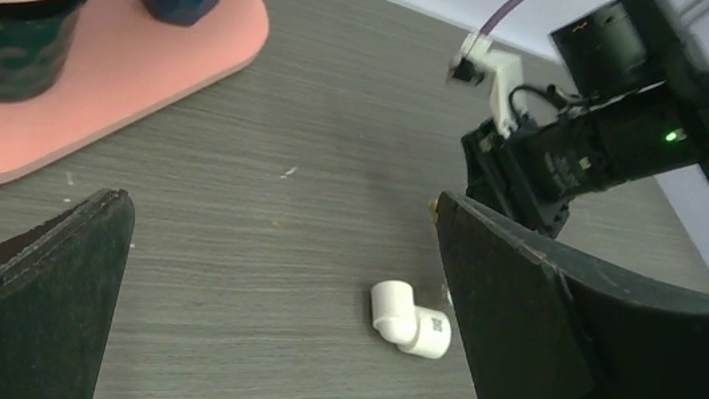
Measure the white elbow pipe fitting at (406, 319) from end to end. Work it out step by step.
Physical size ≈ 7.3 cm
Endpoints: (372, 290), (445, 353)
Apparent size = sqrt((445 - 372)^2 + (353 - 290)^2) = 96 px
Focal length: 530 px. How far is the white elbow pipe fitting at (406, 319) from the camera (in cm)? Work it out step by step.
Depth = focal length * physical size / apparent size = 530 * 7.3 / 96 = 40.3 cm
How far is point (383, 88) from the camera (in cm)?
61.7
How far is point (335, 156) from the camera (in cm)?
51.5
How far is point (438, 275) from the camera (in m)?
0.490
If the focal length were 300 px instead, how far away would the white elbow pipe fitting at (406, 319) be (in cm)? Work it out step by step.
Depth = focal length * physical size / apparent size = 300 * 7.3 / 96 = 22.8 cm
